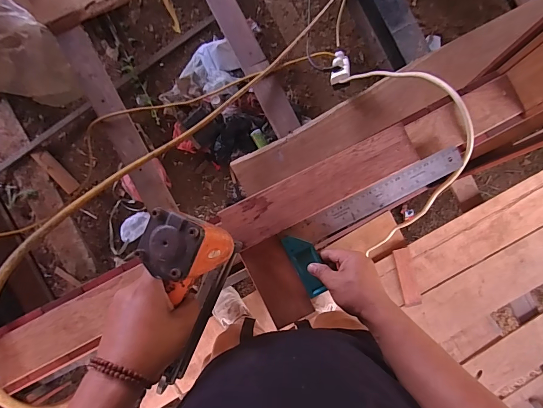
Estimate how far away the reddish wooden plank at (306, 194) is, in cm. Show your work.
Edges: (229, 232), (409, 141)
Physical span ≈ 29.7 cm
Span in the image = √((409 − 229)² + (232 − 141)²) = 202 px
Focal length ≈ 340 px
Distance from the camera = focal length × physical span ÷ span in the image = 340 × 29.7 ÷ 202 = 50.0 cm
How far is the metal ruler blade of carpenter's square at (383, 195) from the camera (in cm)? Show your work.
Edges: (300, 238), (459, 154)
Physical span ≈ 27.4 cm
Span in the image = √((459 − 300)² + (238 − 154)²) = 180 px
Distance from the camera = focal length × physical span ÷ span in the image = 340 × 27.4 ÷ 180 = 51.8 cm
